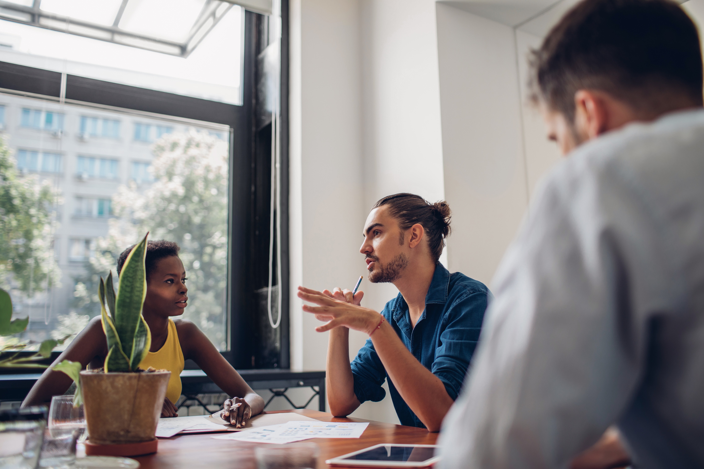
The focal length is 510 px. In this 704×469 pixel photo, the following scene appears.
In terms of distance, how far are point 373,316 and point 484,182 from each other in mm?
1215

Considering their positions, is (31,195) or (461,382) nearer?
(461,382)

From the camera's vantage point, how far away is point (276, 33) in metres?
2.72

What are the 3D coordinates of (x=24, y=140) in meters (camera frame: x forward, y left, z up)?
(2.19, 1.42, 0.41)

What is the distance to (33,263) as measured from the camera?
2131mm

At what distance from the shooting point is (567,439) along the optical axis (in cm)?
33

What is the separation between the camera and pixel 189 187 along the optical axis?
102 inches

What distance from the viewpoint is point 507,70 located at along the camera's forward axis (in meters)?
2.40

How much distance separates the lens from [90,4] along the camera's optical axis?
2.42 m

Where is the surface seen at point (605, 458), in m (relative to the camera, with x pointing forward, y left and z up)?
(0.60, -0.30, -0.27)

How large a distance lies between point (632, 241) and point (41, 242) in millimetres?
2363

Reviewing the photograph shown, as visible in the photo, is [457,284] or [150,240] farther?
[150,240]

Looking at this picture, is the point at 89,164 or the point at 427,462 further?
the point at 89,164

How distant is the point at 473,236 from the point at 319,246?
0.76m

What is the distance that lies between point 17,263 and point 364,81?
1856 mm

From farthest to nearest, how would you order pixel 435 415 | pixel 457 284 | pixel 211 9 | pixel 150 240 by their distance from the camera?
pixel 211 9 → pixel 150 240 → pixel 457 284 → pixel 435 415

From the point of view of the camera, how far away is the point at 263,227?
2.69 metres

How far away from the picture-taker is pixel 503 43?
2.42 meters

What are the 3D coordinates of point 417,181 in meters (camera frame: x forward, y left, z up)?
(2.29, -0.30, 0.24)

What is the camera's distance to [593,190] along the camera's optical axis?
13.8 inches

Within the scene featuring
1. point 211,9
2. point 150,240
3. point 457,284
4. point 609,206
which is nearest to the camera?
point 609,206

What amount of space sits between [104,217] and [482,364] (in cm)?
234

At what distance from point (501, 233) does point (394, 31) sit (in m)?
1.13
